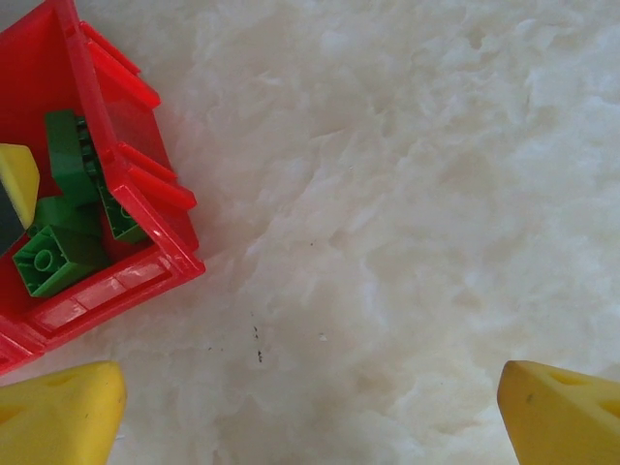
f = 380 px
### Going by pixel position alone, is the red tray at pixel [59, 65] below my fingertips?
no

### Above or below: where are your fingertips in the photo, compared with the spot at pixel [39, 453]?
above

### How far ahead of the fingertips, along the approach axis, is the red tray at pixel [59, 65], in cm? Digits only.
20.6

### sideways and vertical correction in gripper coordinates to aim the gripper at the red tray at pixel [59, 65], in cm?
16.5 to the left and 6.6 up

